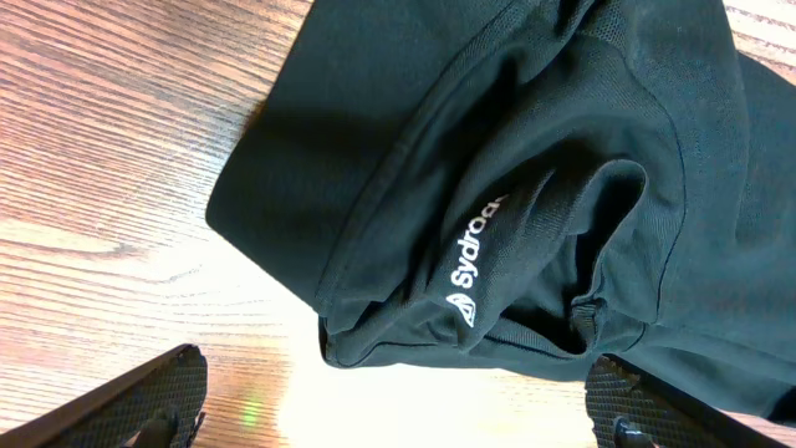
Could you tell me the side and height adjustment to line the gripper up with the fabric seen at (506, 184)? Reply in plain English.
The in-plane displacement between the gripper axis and the fabric seen at (506, 184) amounts to 0.042 meters to the right and 0.018 meters up.
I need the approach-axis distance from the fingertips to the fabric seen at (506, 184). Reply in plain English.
In the pointing direction, the distance still to close between the jaws and the fabric seen at (506, 184) is 0.075 meters.
